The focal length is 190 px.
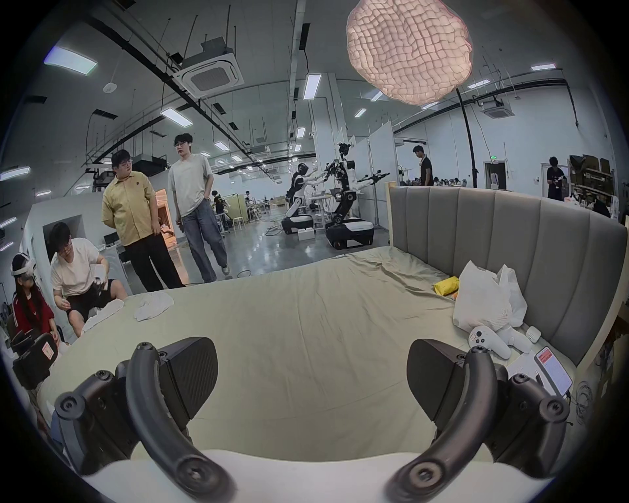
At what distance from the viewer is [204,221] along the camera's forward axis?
196.3cm

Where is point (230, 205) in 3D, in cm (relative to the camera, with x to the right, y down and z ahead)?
(-293.3, -161.2, 593.9)

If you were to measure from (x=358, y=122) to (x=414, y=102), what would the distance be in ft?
21.38

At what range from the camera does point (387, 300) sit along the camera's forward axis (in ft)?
1.93

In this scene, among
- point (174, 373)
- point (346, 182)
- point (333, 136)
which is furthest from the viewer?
point (333, 136)

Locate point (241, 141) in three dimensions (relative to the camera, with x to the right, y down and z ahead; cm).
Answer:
(-294.5, -445.3, 628.5)

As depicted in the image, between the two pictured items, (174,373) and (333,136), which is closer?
(174,373)

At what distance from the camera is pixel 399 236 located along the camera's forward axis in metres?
0.97

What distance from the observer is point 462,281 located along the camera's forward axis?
0.45 metres

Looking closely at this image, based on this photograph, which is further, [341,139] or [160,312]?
[341,139]

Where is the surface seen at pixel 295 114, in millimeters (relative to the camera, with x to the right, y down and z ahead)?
(-690, -4900, 5454)

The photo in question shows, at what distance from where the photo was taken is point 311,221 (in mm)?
3974

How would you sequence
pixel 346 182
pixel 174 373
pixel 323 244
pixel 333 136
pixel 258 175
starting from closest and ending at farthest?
pixel 174 373 < pixel 346 182 < pixel 323 244 < pixel 333 136 < pixel 258 175

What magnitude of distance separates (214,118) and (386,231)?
623.2 centimetres

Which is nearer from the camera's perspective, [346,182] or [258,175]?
[346,182]

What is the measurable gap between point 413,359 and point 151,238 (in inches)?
82.42

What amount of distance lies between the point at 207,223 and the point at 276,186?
4914 millimetres

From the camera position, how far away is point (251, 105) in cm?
492.4

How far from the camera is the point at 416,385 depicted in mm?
70

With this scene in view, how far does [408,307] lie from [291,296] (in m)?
0.43

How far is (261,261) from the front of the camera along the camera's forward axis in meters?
2.66

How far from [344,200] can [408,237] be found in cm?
184.1

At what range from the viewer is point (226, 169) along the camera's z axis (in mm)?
6271
